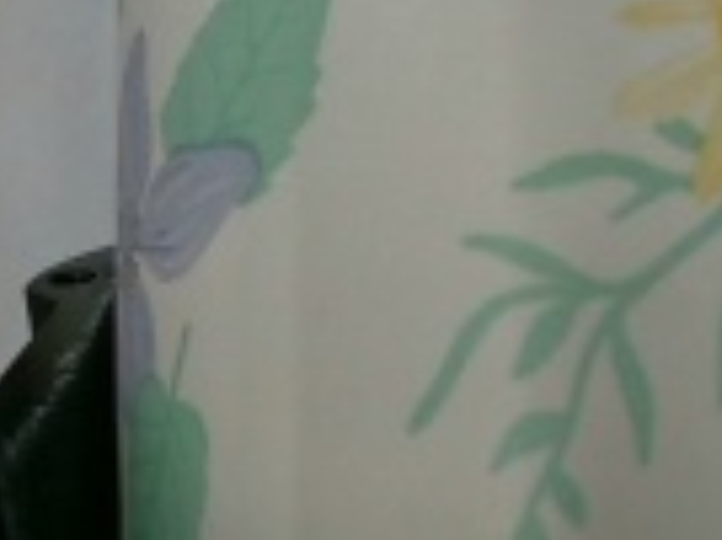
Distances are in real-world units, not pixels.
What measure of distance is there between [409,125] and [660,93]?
0.01 meters

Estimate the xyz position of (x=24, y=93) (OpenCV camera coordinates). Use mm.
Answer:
(-53, -28, 192)

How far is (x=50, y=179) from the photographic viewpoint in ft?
0.62

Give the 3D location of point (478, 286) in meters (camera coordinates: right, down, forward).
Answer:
(0.005, 0.001, 0.052)

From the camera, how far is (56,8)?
19.5 cm

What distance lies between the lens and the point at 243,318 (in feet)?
0.18

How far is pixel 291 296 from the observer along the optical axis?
55mm

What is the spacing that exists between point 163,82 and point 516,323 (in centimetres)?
2.3

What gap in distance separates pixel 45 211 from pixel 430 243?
5.69 inches

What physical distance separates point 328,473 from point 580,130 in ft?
0.06

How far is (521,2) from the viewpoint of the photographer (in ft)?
0.17

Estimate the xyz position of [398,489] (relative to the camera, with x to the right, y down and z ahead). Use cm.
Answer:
(0.2, 1.0, 5.2)

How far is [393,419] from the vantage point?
0.05 m

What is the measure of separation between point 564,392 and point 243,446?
0.051ft

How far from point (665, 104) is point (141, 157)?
0.03 metres

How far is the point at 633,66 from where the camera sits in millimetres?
52

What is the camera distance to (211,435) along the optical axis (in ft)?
0.19

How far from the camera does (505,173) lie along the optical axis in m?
0.05
